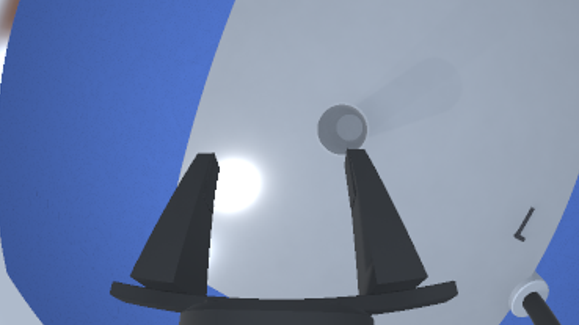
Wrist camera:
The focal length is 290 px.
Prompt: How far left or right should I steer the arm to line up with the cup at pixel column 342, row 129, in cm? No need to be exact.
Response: 9 cm right.

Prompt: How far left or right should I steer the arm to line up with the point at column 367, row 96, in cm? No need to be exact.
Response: 13 cm right.

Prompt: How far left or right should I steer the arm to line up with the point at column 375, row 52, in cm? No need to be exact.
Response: 14 cm right.

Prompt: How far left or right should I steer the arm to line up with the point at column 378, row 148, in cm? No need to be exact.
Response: 14 cm right.

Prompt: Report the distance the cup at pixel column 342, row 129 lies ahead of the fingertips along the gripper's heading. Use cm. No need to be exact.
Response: 26 cm.

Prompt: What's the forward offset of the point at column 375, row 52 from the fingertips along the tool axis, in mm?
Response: 338 mm.

